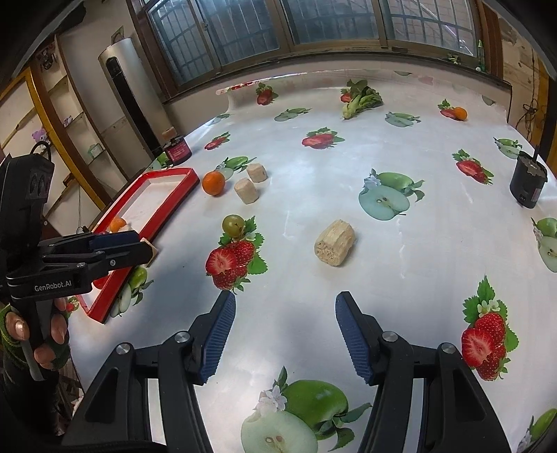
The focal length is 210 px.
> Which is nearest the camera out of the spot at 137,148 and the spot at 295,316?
the spot at 295,316
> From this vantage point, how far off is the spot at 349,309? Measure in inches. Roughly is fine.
roughly 4 inches
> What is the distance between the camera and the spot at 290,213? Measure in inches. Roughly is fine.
roughly 10 inches
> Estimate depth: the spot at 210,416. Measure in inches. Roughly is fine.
roughly 5 inches
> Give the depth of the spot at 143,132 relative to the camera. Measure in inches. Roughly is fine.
roughly 59 inches
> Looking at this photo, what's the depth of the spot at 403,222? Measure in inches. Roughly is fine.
roughly 8 inches
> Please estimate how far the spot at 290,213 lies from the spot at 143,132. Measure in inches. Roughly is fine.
roughly 81 inches
